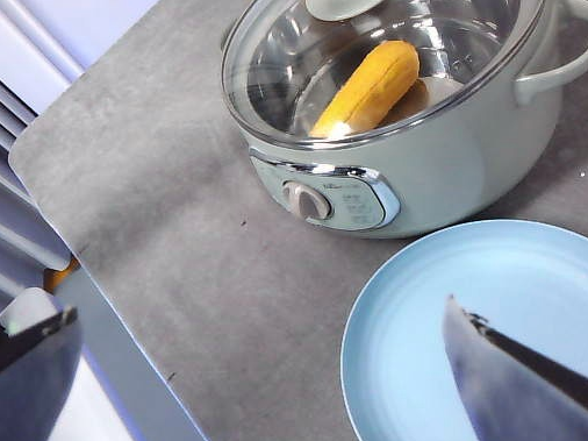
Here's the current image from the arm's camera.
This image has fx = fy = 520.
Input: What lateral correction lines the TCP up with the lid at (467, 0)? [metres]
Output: Right 0.166 m.
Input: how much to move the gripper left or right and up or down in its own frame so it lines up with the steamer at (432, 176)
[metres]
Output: Right 0.110 m / down 0.026 m.
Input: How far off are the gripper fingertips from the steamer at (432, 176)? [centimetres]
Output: Approximately 24.7 cm.
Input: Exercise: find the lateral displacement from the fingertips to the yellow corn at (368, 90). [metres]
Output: Right 0.082 m.
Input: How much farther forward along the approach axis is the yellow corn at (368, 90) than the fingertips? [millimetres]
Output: Approximately 315 mm.
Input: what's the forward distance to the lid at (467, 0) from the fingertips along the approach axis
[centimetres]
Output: Approximately 35.6 cm.
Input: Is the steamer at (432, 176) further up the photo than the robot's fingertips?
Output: Yes.
